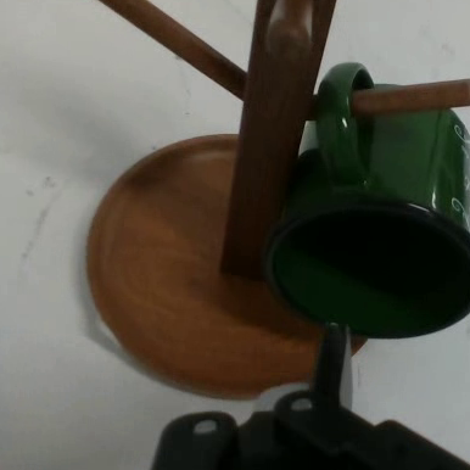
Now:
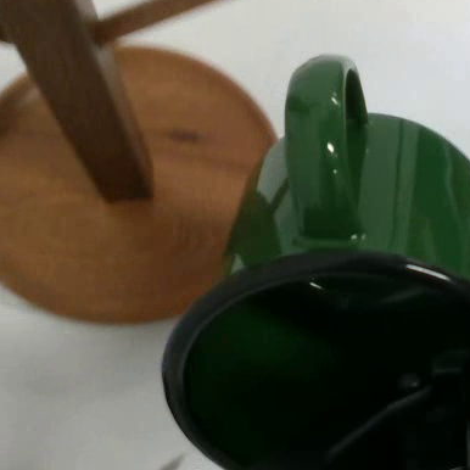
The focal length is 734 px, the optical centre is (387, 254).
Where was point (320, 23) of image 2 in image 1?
hidden
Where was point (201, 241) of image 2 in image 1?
[294, 333]
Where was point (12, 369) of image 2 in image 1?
[76, 400]
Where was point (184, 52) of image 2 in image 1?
hidden
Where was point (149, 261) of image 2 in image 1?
[241, 336]
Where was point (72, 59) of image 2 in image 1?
[287, 118]
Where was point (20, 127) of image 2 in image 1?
[168, 184]
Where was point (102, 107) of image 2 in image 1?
[283, 172]
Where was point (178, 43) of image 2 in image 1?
hidden
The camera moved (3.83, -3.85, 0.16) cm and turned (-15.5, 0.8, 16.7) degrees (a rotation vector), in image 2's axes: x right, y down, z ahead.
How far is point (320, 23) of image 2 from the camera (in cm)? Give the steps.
In image 1: hidden, so can't triangulate
Depth ≈ 42.6 cm
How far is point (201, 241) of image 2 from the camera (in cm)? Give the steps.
In image 1: (294, 333)
Lens distortion: small
Corrected for the turn = (294, 333) rotated by (15.5, -0.8, -16.7) degrees = (281, 161)
Parallax in x = 281 − 201 = 80 px
Pixels from centre = 281 − 387 = -106 px
Depth = (focal length × move right − pixels from centre × move ahead) / parallax = (734 × 3.83 − (-106) × 0.16) / 80 = (2811.22 − (-16.96)) / 80 = 2828.18 / 80 = 35.4 cm
